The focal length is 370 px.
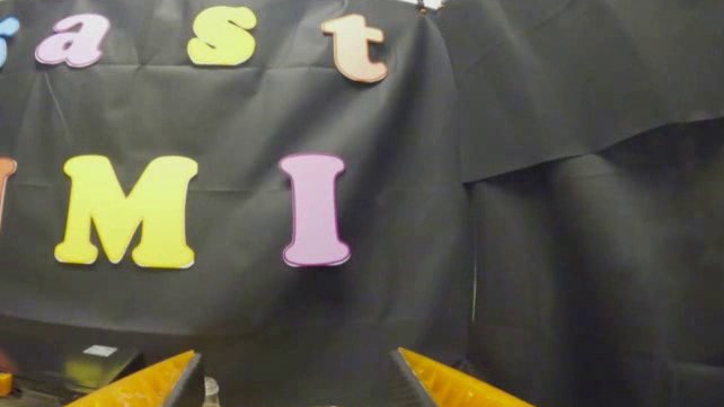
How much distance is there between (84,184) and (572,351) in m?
1.163

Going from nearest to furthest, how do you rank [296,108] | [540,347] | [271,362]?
1. [540,347]
2. [271,362]
3. [296,108]

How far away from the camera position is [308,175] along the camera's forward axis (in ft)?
2.864

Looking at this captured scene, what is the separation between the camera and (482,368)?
791mm

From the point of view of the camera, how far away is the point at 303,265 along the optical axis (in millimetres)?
830

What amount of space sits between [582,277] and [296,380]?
2.265 feet

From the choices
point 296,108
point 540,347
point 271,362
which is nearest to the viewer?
point 540,347

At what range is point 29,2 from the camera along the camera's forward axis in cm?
62.6

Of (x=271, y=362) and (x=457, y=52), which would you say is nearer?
(x=271, y=362)

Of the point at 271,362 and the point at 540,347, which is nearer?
the point at 540,347

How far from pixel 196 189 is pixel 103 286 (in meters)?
0.350

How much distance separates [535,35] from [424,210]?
1.948ft

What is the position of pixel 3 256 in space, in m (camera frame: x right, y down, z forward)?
(-0.863, 0.144, 0.550)

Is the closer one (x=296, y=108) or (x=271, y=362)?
(x=271, y=362)

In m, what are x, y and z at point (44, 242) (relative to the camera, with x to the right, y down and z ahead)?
(-0.745, 0.103, 0.612)

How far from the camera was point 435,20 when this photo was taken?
1120 mm

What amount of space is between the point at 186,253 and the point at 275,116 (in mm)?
440

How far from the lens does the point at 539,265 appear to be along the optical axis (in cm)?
70.8

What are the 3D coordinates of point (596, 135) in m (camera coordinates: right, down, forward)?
(0.466, -0.149, 0.590)

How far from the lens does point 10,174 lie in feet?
1.936

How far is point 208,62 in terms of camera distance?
0.845 metres

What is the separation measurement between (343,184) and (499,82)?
1.681 feet

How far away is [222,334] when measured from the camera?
738 millimetres
